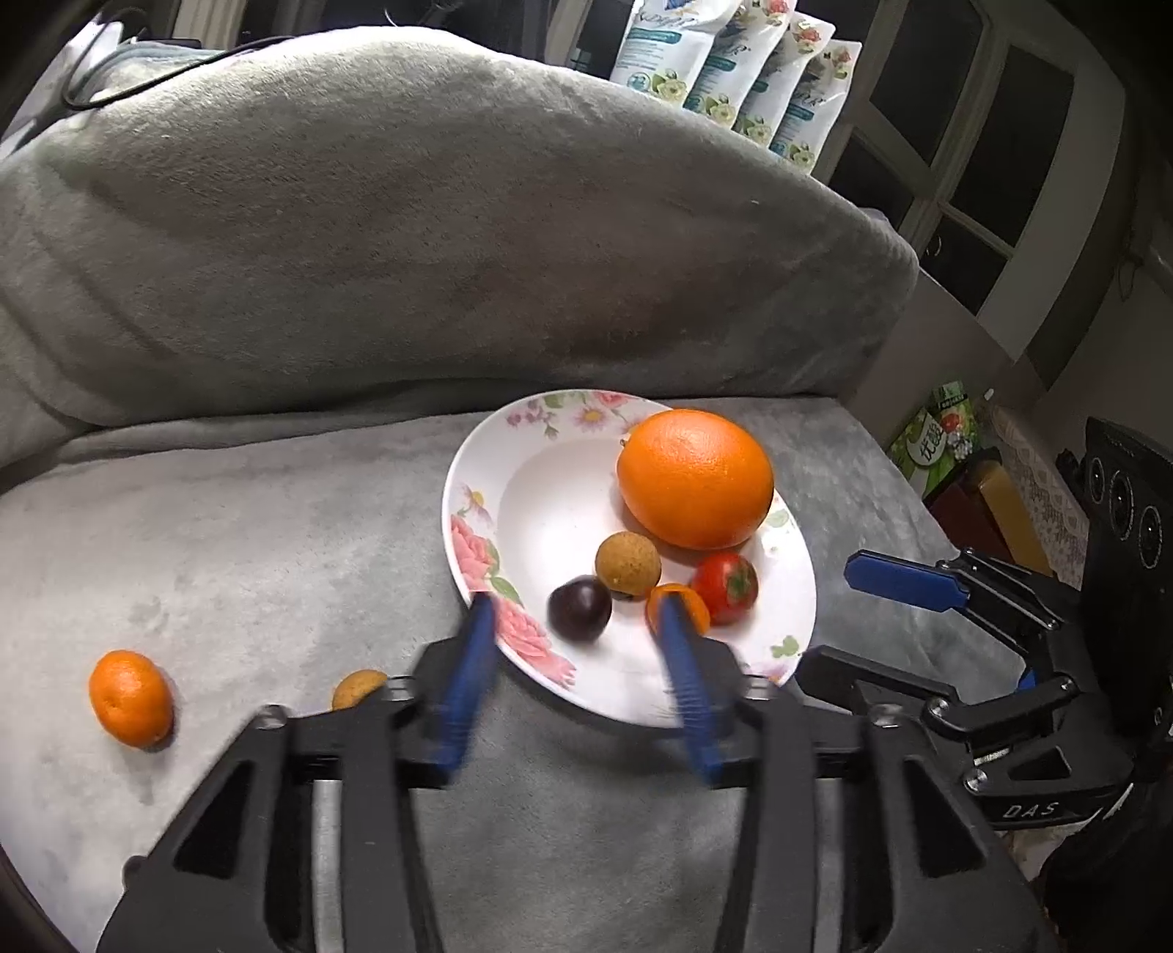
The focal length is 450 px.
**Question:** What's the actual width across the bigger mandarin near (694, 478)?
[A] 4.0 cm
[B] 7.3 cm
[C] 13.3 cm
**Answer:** B

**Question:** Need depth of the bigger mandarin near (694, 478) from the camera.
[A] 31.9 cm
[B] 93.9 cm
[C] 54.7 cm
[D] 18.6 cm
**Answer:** D

